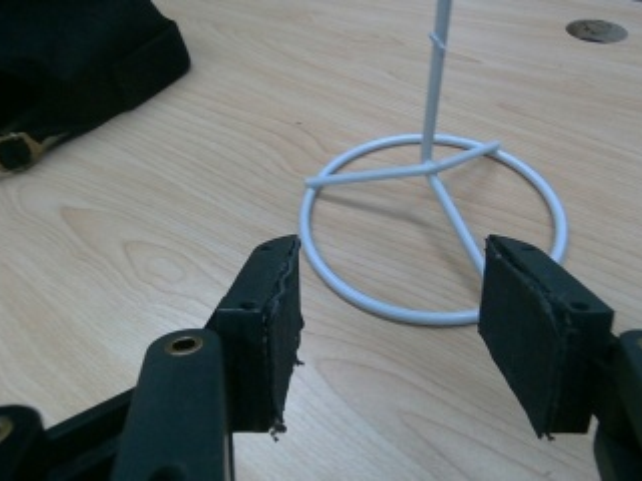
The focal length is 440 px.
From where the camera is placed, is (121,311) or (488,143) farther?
(488,143)

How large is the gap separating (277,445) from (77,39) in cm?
28.7

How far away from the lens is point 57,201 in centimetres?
26.4

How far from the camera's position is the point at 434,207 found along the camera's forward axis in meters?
0.23

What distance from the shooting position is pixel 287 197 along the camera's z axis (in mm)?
245

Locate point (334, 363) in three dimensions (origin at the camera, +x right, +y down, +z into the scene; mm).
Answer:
(6, 50, 175)

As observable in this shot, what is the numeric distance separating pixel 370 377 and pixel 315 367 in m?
0.02

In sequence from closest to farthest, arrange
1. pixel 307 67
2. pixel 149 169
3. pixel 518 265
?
pixel 518 265
pixel 149 169
pixel 307 67

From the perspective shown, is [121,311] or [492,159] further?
[492,159]

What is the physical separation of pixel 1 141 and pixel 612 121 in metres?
0.38

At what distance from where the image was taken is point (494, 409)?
0.15m

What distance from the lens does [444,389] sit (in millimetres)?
162

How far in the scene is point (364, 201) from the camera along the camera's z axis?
9.32 inches

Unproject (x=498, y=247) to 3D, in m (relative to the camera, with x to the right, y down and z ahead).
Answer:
(0.040, 0.002, 0.095)

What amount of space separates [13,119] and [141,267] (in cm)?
15.5

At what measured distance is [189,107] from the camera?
32.3 centimetres

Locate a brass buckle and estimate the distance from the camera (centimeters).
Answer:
[13,151], 27.8 centimeters

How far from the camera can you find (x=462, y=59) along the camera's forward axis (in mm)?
335
